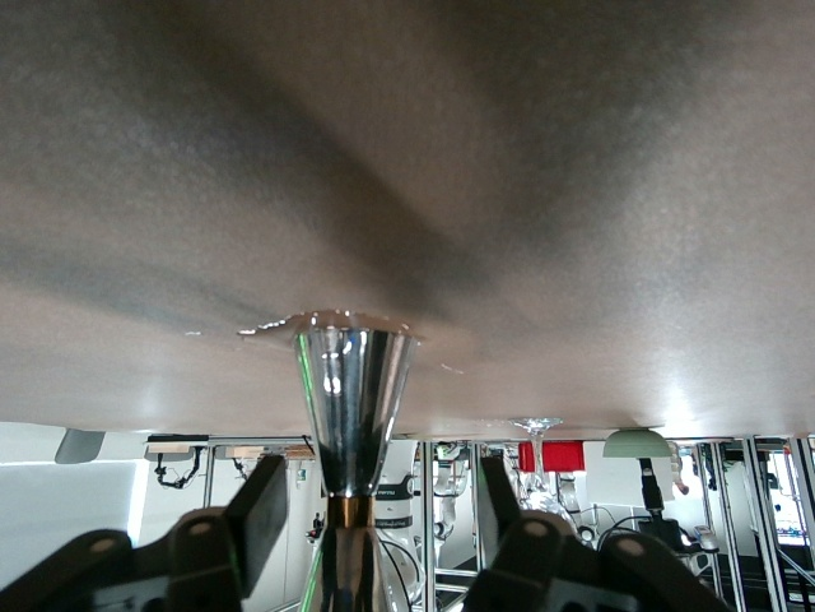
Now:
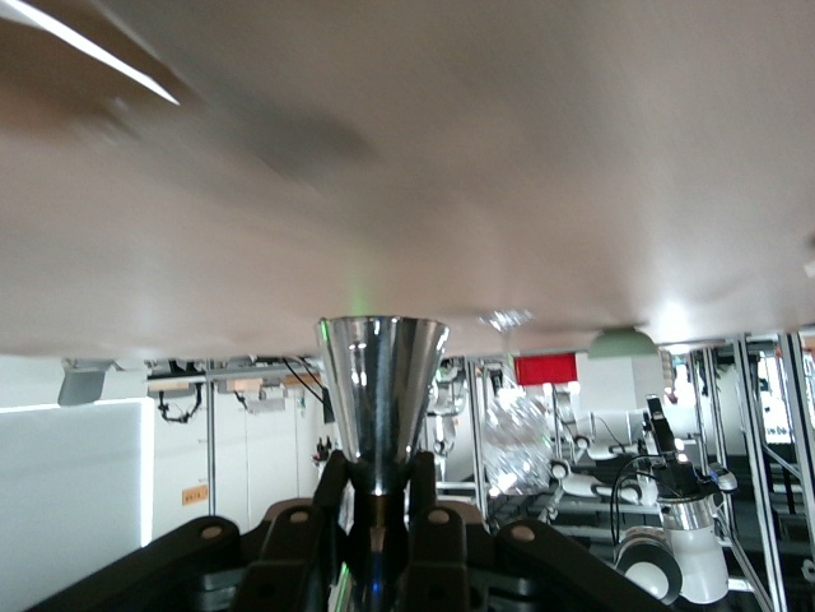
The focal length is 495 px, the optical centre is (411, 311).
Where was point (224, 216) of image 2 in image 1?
hidden
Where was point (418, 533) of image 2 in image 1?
on the gripper
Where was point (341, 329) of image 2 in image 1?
moved
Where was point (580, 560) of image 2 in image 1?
on the gripper
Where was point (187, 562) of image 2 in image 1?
on the gripper
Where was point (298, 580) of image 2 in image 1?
on the gripper
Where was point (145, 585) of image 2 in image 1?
on the gripper
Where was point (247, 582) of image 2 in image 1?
on the gripper
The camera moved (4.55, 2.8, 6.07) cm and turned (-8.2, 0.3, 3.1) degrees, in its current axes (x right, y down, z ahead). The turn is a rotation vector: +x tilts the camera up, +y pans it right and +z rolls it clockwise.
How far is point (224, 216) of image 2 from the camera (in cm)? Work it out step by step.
Same point in image 1: hidden, so can't triangulate
Estimated depth ≈ 17.5 cm
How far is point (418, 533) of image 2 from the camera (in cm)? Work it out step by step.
Same point in image 1: it moves with the camera, so can't triangulate
Estimated depth ≈ 11.1 cm
